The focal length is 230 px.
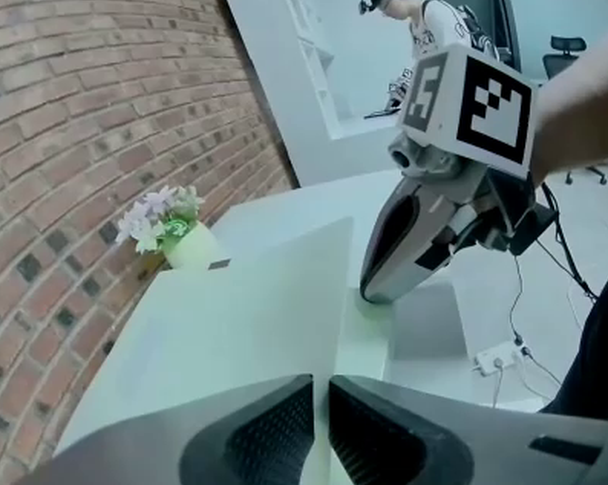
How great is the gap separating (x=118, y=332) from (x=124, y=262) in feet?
0.526

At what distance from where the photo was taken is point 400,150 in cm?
15.9

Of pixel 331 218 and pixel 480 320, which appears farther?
pixel 480 320

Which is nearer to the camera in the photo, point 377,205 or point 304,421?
point 304,421

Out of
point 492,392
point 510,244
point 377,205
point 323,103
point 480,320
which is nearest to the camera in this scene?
point 510,244

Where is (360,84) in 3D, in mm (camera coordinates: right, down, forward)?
(459, -1358, 1748)

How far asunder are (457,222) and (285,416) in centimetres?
14.8

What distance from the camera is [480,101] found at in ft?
0.306

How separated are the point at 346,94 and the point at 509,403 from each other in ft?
7.430

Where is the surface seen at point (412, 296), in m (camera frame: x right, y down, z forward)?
(0.130, 0.063, 0.252)

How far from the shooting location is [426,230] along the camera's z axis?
145mm

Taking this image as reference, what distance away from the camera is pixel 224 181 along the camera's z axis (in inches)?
32.62

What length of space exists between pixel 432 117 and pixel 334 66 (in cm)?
211.4

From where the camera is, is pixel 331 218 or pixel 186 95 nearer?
pixel 331 218

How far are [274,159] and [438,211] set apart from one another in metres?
1.157

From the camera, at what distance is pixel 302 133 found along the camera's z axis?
1.118 metres

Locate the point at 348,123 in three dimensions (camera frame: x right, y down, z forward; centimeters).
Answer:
(27.9, -78.6, 141.4)

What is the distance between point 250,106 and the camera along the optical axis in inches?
40.69

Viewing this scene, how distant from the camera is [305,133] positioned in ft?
3.654

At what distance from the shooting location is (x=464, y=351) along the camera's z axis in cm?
17.5

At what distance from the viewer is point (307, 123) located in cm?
108.0

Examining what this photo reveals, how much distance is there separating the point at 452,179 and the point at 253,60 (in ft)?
3.985

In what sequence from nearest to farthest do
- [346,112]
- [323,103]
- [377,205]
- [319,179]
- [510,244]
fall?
[510,244], [377,205], [323,103], [319,179], [346,112]
